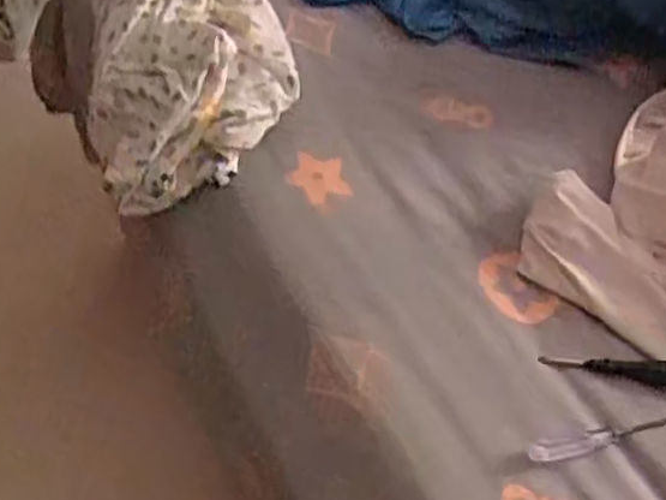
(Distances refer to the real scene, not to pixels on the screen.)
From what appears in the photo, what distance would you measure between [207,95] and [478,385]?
285mm

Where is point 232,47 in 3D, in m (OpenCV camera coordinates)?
(-0.074, -0.149, 0.623)

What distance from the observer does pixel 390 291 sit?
22.83 inches

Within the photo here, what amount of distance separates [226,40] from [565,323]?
316 millimetres

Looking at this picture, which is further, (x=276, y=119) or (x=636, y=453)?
(x=276, y=119)

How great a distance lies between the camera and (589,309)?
557mm

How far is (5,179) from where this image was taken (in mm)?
1595

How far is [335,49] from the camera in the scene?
2.419 feet

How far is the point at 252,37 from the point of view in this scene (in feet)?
2.19

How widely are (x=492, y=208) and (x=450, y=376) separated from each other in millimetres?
142

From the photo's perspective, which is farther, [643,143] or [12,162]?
[12,162]

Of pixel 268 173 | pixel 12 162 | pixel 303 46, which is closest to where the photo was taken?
pixel 268 173

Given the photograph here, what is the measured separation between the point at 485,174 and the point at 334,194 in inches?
4.72

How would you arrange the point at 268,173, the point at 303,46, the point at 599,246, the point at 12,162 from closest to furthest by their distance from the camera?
the point at 599,246
the point at 268,173
the point at 303,46
the point at 12,162

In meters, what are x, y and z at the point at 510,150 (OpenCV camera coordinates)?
(0.139, -0.078, 0.651)

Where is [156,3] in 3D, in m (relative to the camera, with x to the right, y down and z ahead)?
(-0.142, -0.199, 0.685)

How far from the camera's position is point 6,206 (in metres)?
1.62

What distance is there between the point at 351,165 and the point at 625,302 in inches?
8.73

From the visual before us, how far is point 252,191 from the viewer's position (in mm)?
611

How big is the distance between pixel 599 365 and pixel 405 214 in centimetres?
17.3

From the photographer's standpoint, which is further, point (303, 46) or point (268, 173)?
point (303, 46)

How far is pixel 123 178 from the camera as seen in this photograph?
2.079 ft

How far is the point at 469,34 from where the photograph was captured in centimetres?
73.1
